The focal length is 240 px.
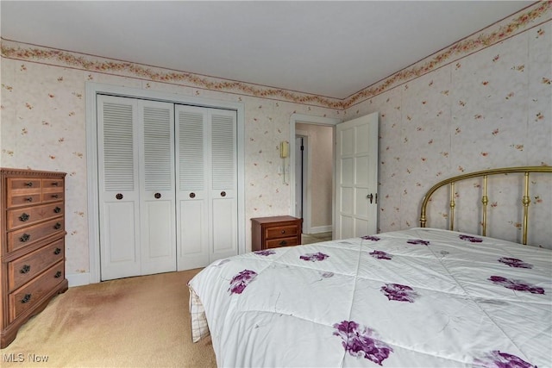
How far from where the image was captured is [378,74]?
9.25ft

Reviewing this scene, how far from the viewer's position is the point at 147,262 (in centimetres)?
272

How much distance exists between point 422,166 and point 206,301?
93.9 inches

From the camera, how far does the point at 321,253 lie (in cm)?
143

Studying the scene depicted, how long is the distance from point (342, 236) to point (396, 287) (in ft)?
8.25

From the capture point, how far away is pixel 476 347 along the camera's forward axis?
64cm

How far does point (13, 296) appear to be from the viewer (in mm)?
1644

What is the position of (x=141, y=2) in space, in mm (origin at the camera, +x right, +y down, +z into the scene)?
(-931, -1263, 1679)

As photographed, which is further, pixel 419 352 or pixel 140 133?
pixel 140 133

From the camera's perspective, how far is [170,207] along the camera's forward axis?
2.79m

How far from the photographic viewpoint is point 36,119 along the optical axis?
2256mm

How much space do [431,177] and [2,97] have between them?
13.2ft

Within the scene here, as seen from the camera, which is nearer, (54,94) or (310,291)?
(310,291)

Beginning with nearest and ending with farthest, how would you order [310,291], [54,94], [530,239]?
[310,291] < [530,239] < [54,94]

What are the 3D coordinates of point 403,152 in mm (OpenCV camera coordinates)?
(1422, -357, 2703)

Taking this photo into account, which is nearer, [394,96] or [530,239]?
[530,239]

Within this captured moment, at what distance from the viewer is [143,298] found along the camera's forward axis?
7.25 feet

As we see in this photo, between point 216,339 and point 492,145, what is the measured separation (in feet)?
7.79

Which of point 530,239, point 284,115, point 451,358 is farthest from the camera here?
point 284,115

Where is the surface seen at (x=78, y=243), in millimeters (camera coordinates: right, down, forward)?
(-1995, 600, 2438)

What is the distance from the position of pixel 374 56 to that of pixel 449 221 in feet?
5.73

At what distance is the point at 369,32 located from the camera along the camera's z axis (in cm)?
202

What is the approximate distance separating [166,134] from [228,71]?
101cm
